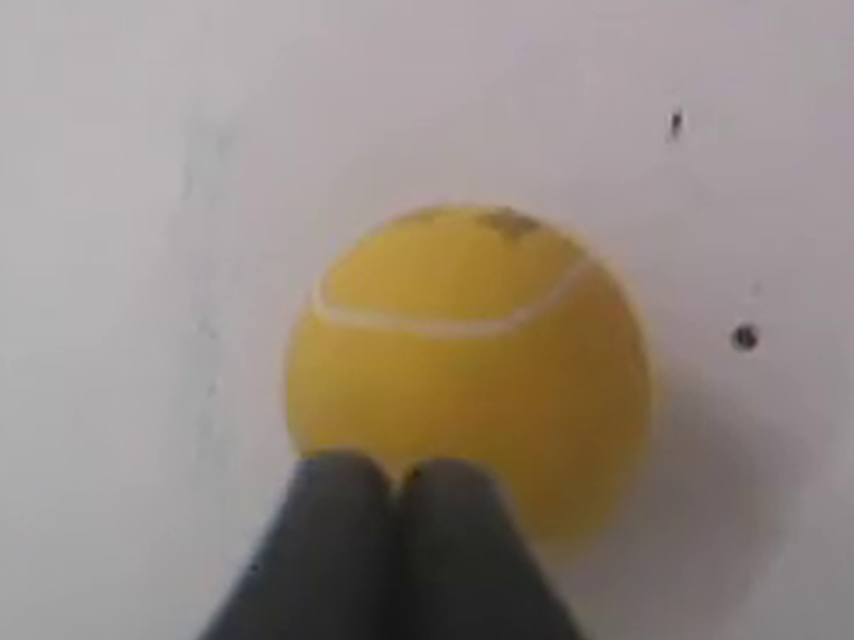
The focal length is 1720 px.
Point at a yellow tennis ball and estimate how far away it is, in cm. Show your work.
Position in the image: (474, 337)
Endpoints: (314, 296), (649, 420)
Size in the image = √((649 − 314)² + (420 − 296)²) = 357 px
Real size ≈ 5.5 cm
Depth = focal length × real size ÷ size in the image = 1720 × 5.5 ÷ 357 = 26.5 cm
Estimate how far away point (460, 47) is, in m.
0.33
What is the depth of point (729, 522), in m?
0.29
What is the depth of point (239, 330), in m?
0.32
